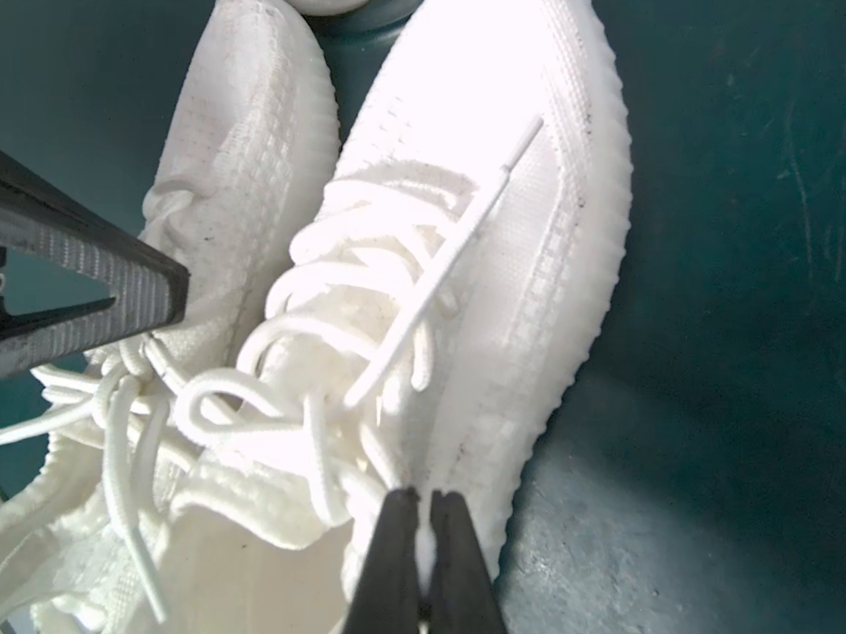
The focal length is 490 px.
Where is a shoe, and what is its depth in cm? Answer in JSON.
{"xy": [415, 352], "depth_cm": 12.3}
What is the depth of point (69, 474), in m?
0.155
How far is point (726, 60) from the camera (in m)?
0.162
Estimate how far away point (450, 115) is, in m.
0.154
